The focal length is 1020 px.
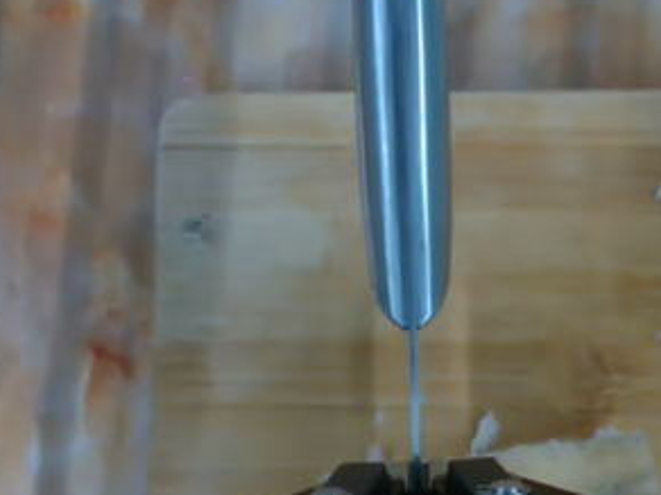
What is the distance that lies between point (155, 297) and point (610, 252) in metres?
0.148

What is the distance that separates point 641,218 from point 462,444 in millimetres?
88

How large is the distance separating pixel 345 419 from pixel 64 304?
0.103 m

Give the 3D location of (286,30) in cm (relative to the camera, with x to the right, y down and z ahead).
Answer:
(-1.5, -7.3, 34.4)

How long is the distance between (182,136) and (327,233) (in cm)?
5.6

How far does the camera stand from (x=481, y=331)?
1.026 ft

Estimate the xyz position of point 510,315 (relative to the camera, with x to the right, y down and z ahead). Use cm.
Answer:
(5.5, 2.1, 31.2)

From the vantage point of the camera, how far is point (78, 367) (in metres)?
0.347

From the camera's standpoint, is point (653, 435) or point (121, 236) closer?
point (653, 435)

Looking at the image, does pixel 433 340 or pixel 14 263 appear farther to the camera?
pixel 14 263

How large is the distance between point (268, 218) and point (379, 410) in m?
0.069

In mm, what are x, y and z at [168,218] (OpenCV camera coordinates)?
(-51, -9, 328)

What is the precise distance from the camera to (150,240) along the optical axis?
1.135 feet

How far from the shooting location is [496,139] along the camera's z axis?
315mm

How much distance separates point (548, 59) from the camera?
331 millimetres

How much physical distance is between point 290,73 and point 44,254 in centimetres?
10.2

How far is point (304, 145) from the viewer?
0.324 m

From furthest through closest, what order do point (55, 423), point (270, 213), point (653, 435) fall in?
point (55, 423) > point (270, 213) > point (653, 435)

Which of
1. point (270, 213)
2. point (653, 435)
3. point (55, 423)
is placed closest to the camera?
point (653, 435)

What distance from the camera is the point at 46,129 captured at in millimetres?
353

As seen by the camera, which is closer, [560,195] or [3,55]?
[560,195]

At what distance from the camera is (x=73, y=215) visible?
350 mm

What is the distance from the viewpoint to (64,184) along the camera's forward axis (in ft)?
1.153
